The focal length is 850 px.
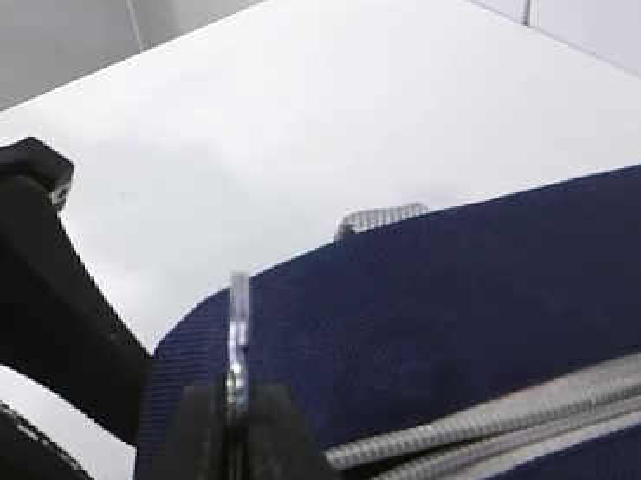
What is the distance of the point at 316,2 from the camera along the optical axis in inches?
32.03

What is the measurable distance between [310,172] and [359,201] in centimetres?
5.0

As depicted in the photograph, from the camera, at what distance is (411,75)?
0.702m

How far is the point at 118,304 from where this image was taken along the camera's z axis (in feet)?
1.709

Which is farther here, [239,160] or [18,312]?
[239,160]

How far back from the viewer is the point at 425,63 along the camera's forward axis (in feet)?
2.343

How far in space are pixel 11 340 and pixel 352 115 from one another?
468 millimetres

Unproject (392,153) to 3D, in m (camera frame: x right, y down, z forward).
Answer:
(0.052, -0.063, 0.625)

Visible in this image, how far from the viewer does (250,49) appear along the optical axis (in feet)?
2.480

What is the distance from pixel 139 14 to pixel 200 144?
2.967ft

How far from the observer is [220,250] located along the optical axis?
0.554m

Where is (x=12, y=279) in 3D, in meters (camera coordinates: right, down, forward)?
(-0.082, 0.011, 0.221)

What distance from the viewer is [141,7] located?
145.0cm

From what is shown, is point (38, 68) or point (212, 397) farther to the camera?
point (38, 68)

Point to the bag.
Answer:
(548,291)

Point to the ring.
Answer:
(239, 328)

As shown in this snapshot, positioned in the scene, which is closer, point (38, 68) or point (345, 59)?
point (345, 59)

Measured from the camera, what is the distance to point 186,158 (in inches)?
25.07

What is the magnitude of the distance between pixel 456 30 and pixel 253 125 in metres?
0.209
